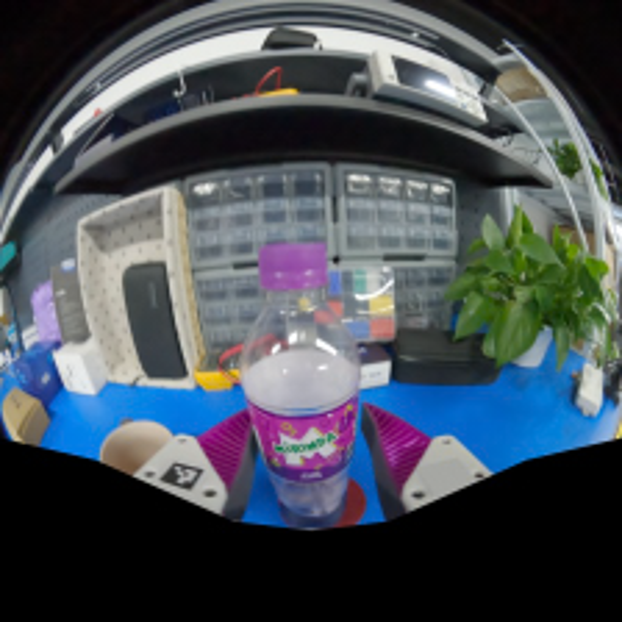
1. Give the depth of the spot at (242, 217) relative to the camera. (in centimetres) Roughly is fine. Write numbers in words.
forty centimetres
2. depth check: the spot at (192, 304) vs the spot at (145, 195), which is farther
the spot at (192, 304)
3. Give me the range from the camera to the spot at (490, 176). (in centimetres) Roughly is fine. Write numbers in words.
forty-seven centimetres
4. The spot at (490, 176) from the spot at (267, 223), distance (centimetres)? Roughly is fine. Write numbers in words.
sixty-four centimetres
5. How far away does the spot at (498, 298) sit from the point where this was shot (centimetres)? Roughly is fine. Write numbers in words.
thirty-three centimetres
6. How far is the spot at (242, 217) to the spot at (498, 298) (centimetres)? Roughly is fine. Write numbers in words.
forty-eight centimetres
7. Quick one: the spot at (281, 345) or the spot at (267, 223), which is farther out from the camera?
the spot at (267, 223)
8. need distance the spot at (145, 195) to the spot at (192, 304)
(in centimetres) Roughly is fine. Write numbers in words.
twenty-two centimetres
